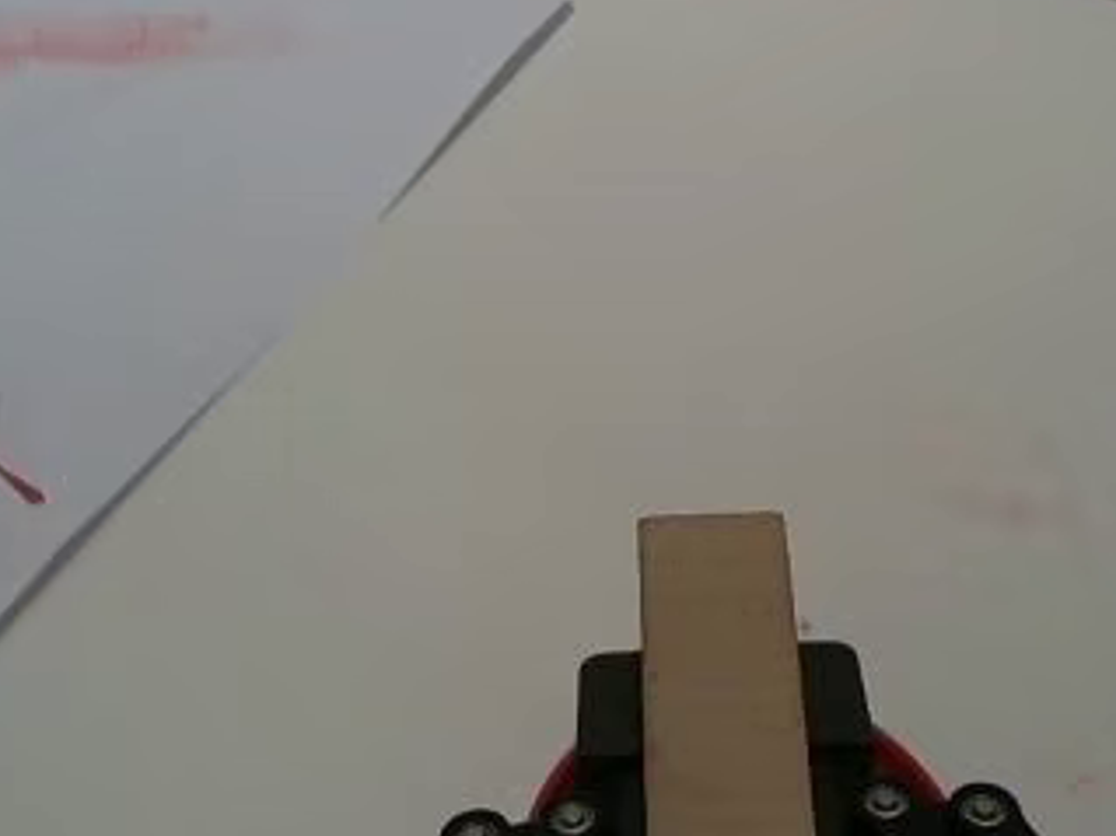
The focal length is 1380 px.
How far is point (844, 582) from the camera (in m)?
0.249
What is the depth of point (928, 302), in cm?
29.5
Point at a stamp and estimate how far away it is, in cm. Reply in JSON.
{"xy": [722, 701], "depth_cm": 14.9}
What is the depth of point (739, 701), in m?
0.149
